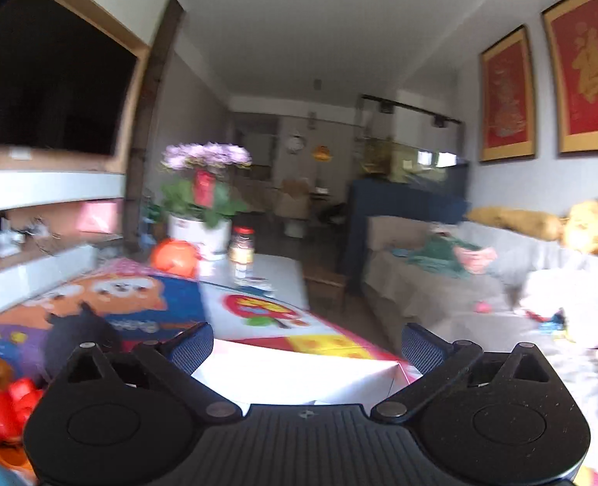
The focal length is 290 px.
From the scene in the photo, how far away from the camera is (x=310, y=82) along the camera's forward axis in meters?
4.262

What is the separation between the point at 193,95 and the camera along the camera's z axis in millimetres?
3574

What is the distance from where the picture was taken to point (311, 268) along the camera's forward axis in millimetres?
1873

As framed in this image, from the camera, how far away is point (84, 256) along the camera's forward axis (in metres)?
1.694

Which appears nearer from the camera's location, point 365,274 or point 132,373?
point 132,373

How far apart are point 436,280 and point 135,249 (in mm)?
2557

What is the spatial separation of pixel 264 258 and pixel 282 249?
2.159 metres

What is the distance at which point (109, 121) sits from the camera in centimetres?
185.9

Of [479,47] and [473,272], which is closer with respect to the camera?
[473,272]

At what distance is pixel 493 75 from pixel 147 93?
3.115 metres

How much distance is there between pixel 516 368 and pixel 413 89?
4.044 metres

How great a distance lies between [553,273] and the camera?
683 millimetres

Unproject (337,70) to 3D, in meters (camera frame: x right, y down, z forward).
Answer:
(0.542, -2.523, 3.639)

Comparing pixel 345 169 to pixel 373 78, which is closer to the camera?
pixel 373 78

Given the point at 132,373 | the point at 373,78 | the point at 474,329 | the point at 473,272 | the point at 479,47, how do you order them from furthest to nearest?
the point at 373,78 > the point at 479,47 > the point at 473,272 > the point at 474,329 > the point at 132,373

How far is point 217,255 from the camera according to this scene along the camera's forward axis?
109.6 centimetres

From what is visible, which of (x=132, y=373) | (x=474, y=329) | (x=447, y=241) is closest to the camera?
(x=132, y=373)

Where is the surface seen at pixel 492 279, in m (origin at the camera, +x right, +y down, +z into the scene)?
(0.873, 0.155, 1.088)

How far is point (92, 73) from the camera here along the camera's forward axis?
145.1 cm

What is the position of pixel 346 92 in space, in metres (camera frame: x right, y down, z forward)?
(0.786, -2.556, 4.380)

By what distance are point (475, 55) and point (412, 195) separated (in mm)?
1624

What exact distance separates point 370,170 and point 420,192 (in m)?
0.460

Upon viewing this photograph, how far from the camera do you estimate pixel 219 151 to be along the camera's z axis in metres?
1.089
